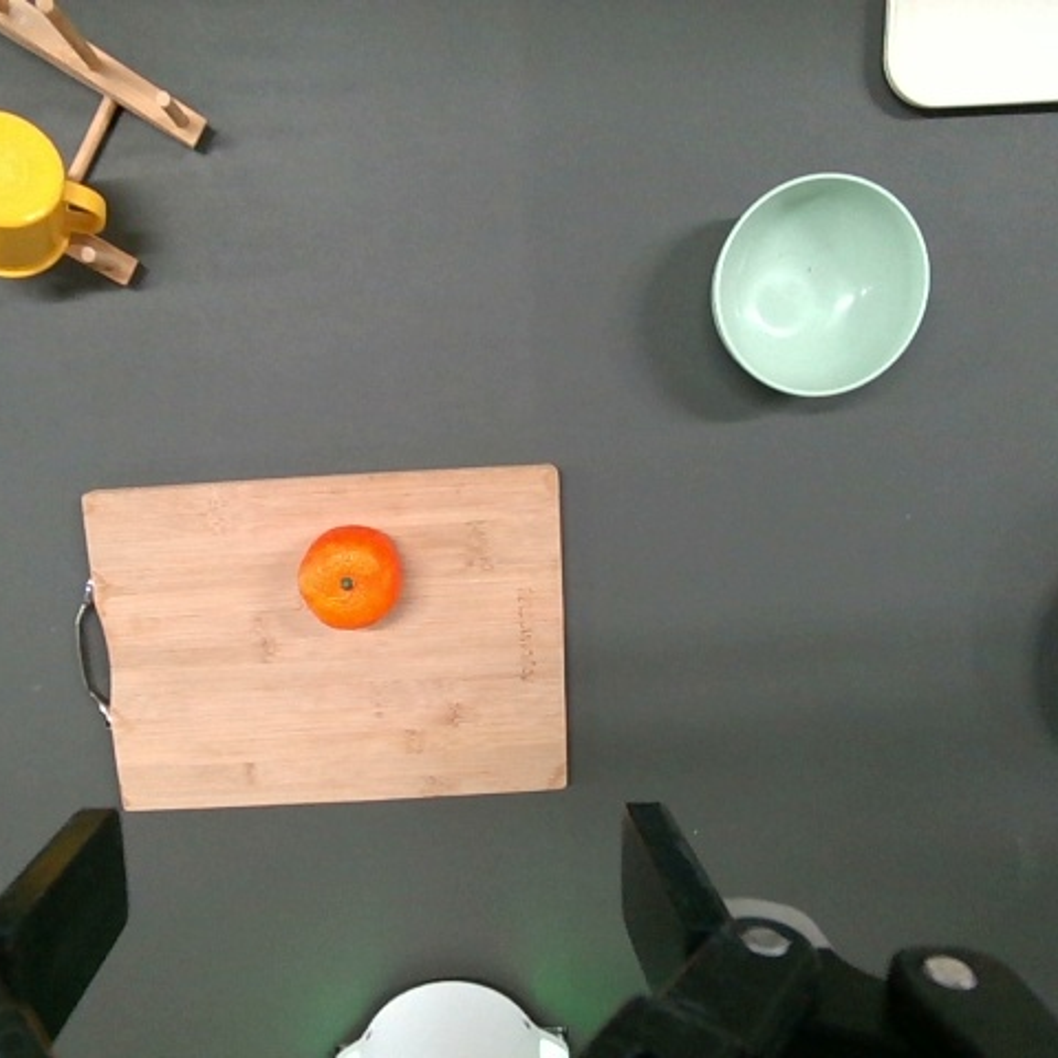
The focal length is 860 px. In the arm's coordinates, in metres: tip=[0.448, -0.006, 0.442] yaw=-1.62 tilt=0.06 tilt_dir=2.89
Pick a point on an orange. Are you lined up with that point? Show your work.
Orange: pixel (351, 571)
Spot straight below the gripper: (422, 537)
Gap right in the picture ≈ -0.044 m
Gap up in the picture ≈ -0.013 m
Picture right, in the arm's axes = (cos(yaw), sin(yaw)) = (cos(-1.62), sin(-1.62)) = (-0.049, -0.999)
Picture up, in the arm's axes = (-sin(yaw), cos(yaw)) = (0.999, -0.049)
Move = gap right · picture right + gap up · picture up = -0.044 · (-0.049, -0.999) + (-0.013) · (0.999, -0.049) = (-0.011, 0.045) m
New position = tip + move = (0.448, -0.006) + (-0.011, 0.045) = (0.437, 0.039) m
Length of the move = √((-0.011)² + 0.045²) = 0.046 m
Lined up (within 0.02 m)? 0.046 ≥ 0.02, so no
